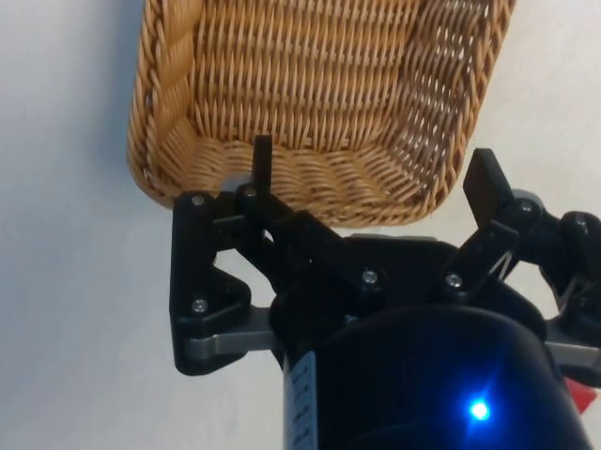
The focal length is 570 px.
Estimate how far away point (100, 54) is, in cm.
33.3
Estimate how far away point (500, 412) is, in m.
0.10
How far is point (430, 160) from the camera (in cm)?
35.0
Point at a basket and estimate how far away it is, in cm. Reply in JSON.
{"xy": [310, 183], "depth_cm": 34.5}
